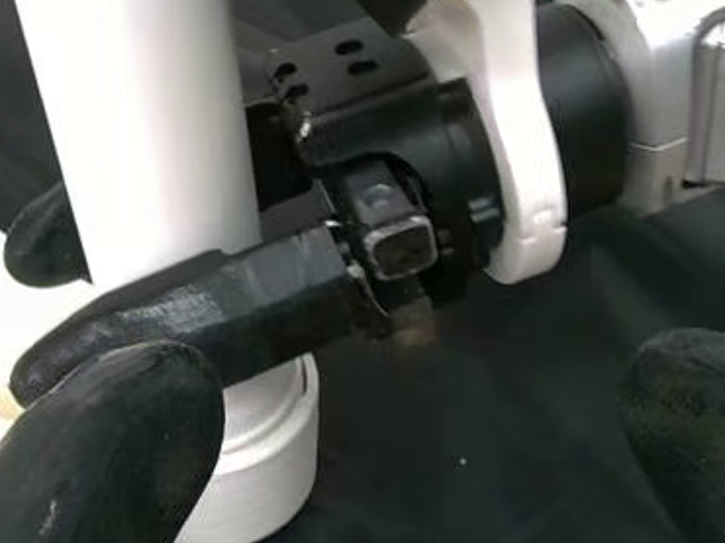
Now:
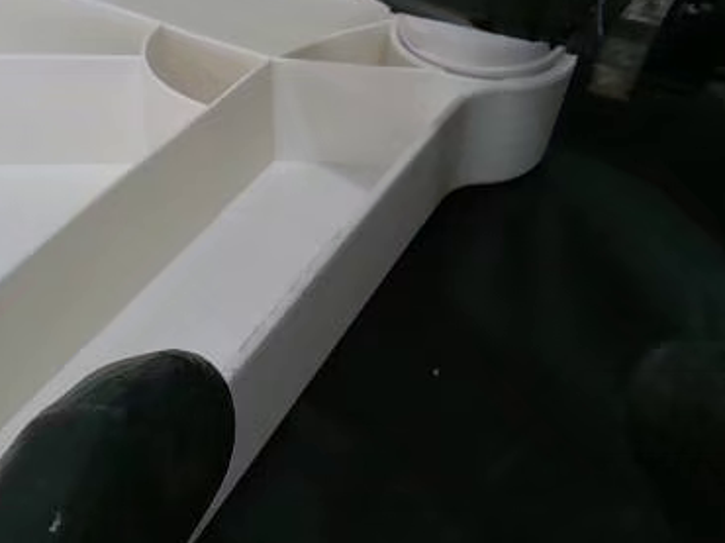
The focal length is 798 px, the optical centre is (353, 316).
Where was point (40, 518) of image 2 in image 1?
on the gripper
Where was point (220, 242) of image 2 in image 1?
hidden
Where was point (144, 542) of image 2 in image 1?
on the gripper
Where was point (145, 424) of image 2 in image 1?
on the gripper
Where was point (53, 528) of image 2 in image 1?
on the gripper
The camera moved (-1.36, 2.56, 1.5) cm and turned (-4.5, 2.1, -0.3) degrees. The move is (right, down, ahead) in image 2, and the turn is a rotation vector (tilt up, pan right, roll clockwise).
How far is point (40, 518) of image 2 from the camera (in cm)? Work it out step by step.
Same point in image 1: it moves with the camera, so can't triangulate
Estimated depth ≈ 6.1 cm
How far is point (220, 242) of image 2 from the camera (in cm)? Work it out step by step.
Same point in image 1: hidden, so can't triangulate
Estimated depth ≈ 17.6 cm
